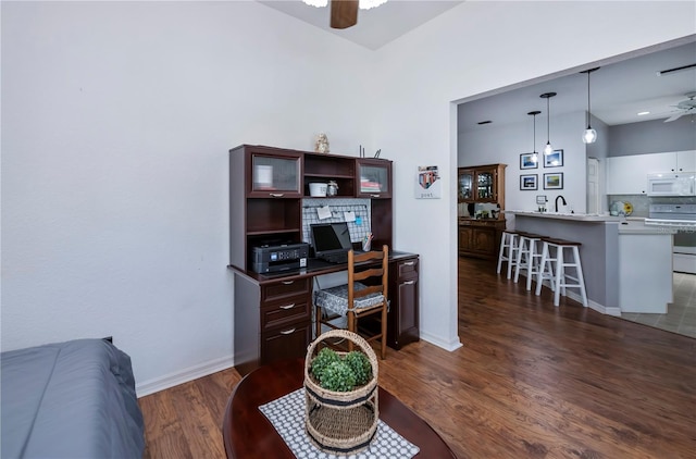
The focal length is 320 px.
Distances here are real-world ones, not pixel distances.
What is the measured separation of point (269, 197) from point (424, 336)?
2.03 meters

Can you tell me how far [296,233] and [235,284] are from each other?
650 millimetres

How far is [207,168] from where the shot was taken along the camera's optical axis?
250cm

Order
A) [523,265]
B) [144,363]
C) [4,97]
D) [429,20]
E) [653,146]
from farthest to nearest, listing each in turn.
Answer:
[653,146]
[523,265]
[429,20]
[144,363]
[4,97]

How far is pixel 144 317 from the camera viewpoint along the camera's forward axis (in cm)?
226

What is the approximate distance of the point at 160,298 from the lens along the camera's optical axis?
232 centimetres

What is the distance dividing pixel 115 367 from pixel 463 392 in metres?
2.17

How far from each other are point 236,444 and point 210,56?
2611 mm

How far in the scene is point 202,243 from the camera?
2500 mm

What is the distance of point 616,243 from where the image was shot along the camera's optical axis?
12.4 ft

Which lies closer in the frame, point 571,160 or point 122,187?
point 122,187

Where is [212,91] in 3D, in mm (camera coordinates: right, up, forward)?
(-1066, 1083, 2518)

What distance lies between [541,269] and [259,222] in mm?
3776

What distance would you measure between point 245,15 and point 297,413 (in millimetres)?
2937

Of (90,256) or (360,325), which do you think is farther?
(360,325)

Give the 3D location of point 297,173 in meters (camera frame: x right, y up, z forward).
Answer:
(-0.41, 0.46, 2.62)

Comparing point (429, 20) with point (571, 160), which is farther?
point (571, 160)

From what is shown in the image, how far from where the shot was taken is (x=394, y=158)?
343cm

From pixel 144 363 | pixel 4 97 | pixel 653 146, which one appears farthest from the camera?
pixel 653 146

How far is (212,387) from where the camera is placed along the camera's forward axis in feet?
7.72

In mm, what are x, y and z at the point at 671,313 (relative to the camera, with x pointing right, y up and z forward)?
(3777, -984, 3734)

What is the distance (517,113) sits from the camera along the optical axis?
5895mm

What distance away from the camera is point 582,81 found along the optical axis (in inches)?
170
